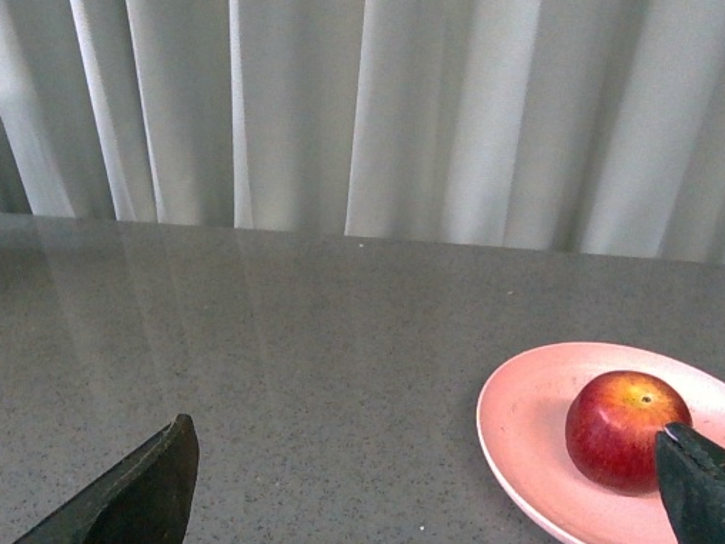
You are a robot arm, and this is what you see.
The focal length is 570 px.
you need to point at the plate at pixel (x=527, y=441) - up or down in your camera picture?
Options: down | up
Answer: down
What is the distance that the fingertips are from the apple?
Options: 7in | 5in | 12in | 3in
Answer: 12in
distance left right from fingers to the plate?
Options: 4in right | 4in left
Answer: 4in right
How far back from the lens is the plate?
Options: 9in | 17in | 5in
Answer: 17in
